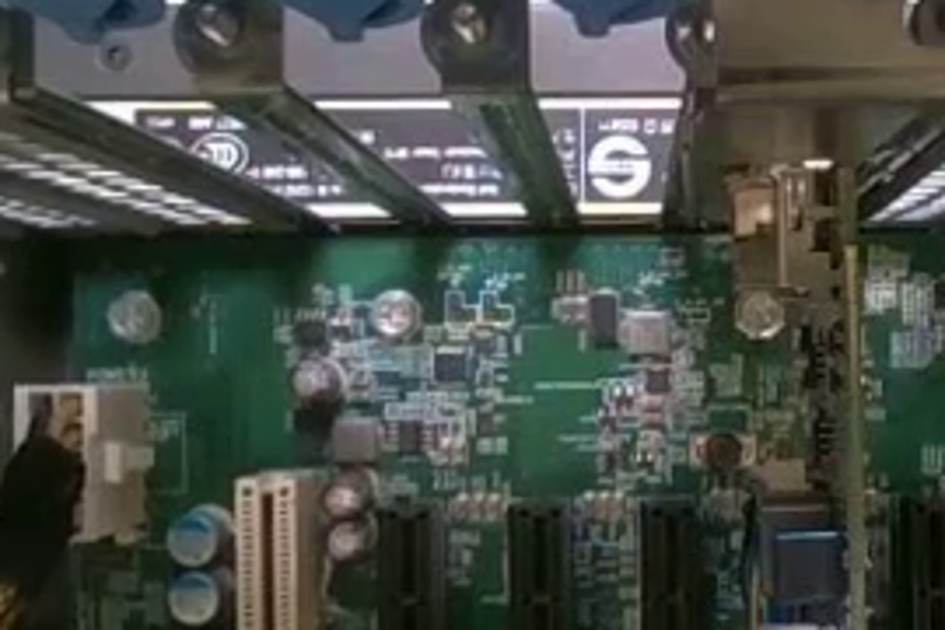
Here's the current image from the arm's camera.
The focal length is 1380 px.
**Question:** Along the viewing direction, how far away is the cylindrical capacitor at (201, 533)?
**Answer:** ~216 mm

